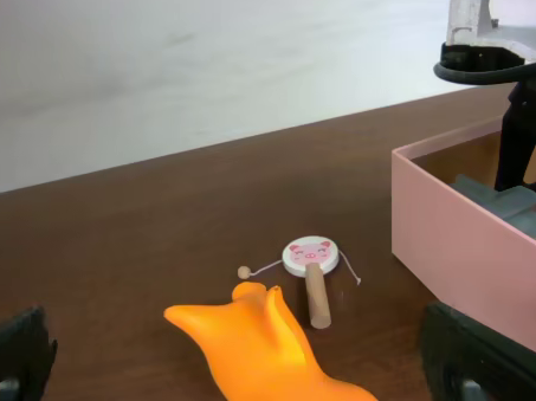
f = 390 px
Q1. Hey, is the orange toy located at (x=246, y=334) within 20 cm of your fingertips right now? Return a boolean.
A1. true

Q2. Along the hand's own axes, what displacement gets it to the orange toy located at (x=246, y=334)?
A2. right: 0.5 cm, down: 10.3 cm, forward: 9.3 cm

